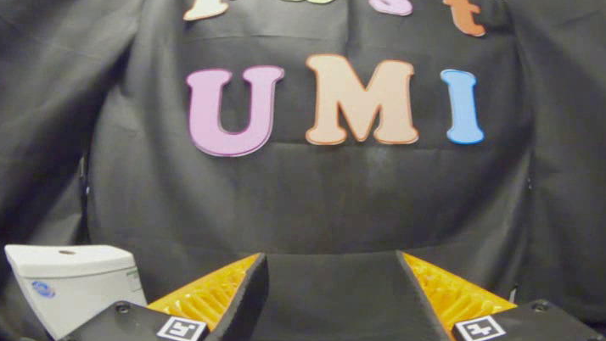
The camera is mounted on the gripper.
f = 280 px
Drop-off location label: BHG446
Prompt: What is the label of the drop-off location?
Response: BHG446

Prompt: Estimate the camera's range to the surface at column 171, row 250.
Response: Roughly 74 cm.

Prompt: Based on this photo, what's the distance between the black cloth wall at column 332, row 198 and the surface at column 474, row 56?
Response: Roughly 81 cm.

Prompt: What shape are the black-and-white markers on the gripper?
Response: Square

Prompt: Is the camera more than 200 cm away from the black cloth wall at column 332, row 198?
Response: No.

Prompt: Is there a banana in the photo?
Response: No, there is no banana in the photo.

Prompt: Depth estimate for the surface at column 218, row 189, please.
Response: Roughly 77 cm.

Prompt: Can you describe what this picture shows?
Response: A gripper with yellow ribbed fingers faces a black cloth with colourful letters on it, and a white object that looks like a toilet tank stands at the lower left.

